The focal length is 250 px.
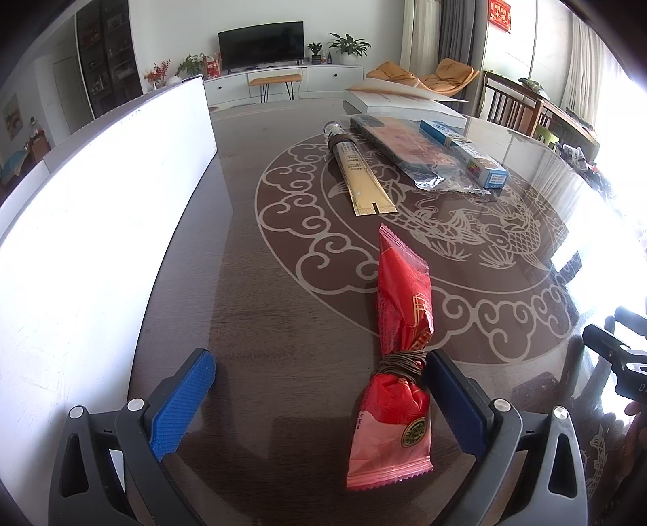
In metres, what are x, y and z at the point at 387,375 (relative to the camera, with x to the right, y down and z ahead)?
(0.028, 0.037, 0.090)

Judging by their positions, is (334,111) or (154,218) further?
(334,111)

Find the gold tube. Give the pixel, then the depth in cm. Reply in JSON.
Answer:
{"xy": [358, 170], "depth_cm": 19.7}

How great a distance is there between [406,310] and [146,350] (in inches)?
5.53

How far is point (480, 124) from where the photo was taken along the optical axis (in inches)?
15.68

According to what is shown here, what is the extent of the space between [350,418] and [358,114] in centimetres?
36.6

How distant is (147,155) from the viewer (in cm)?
12.0

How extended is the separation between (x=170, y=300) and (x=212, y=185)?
12.6 centimetres

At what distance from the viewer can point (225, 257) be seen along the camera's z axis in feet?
0.51

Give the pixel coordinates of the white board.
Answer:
[101,194]

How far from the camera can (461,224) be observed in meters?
0.18

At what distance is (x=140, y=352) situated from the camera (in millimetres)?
115

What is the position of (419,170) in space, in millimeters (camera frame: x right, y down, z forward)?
(98, -104, 206)

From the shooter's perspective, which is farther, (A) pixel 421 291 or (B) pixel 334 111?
(B) pixel 334 111

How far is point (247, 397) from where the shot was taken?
10.5 cm

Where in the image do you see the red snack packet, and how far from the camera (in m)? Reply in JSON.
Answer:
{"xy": [396, 348], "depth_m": 0.102}

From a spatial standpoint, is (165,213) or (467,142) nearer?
(165,213)

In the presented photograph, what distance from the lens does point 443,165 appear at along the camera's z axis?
0.698ft

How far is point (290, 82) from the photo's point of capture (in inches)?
78.19

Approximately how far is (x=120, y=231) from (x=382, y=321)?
0.15 metres
